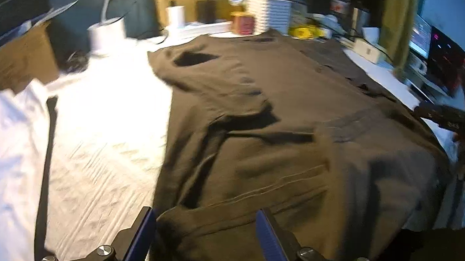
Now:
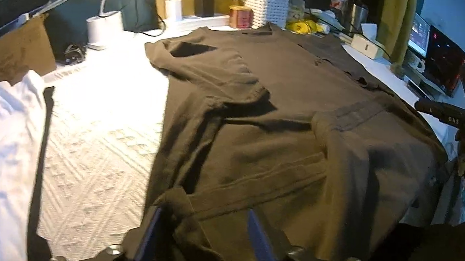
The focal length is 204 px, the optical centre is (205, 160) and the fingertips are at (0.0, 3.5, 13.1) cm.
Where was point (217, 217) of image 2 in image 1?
[219, 232]
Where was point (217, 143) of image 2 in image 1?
[220, 157]
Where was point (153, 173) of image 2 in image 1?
[157, 189]
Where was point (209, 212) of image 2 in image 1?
[212, 227]
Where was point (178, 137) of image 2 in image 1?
[181, 152]
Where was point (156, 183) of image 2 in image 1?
[160, 199]
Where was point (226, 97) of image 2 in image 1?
[228, 109]
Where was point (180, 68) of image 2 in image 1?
[182, 79]
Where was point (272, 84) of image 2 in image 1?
[274, 93]
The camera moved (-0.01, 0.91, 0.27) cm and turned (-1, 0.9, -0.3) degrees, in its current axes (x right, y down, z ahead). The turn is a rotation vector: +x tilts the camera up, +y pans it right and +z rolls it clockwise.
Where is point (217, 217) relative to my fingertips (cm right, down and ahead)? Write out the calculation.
In image 1: (219, 232)
Lens distortion: too large to triangulate
Depth ≈ 13.5 cm
Right of the camera = (x − centre x) × depth ÷ focal length = (217 − 205) × 13.5 ÷ 204 = 0.8 cm
Down from the camera = (y − centre y) × depth ÷ focal length = (217 − 160) × 13.5 ÷ 204 = 3.8 cm
From the fingertips = (right, down, depth) − fingertips = (0.8, 3.8, 13.5) − (0.0, 3.5, 13.1) = (0.8, 0.3, 0.4) cm
Would closing now pinch that exact spot? yes
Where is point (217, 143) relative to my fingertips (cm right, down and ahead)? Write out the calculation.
In image 1: (220, 157)
Lens distortion: small
With the camera's turn undone = (220, 157) rotated by (1, -0.9, 0.3) degrees = (217, 154)
Parallax in y = 154 − 143 = 11 px
Pixels from centre = 154 − 160 = -6 px
Depth = (focal length × move down − pixels from centre × move ahead) ÷ parallax = (204 × 0.91 − (-6) × 0.27) ÷ 11 = (185.64 − (-1.62)) ÷ 11 = 187.26 ÷ 11 = 17.0 cm
Right of the camera = (x − centre x) × depth ÷ focal length = (217 − 205) × 17.0 ÷ 204 = 1.0 cm
Down from the camera = (y − centre y) × depth ÷ focal length = (143 − 160) × 17.0 ÷ 204 = -1.4 cm
From the fingertips = (right, down, depth) − fingertips = (1.0, -1.4, 17.0) − (0.0, 3.5, 13.1) = (1.0, -4.9, 3.9) cm
Would closing now pinch that exact spot? no
